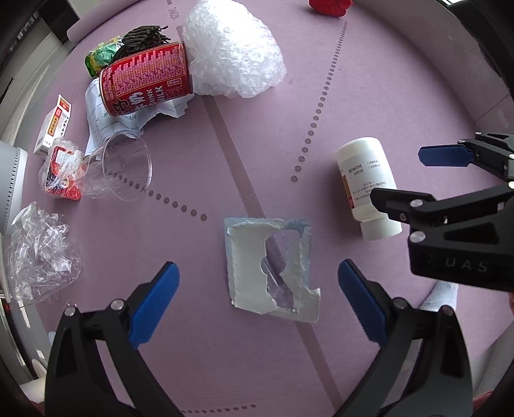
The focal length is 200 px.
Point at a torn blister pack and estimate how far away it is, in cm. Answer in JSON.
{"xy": [247, 235], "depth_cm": 15.8}
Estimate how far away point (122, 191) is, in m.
0.172
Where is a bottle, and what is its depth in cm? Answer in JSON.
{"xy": [365, 168], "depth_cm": 12.9}
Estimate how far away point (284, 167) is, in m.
0.168
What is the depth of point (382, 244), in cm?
15.2
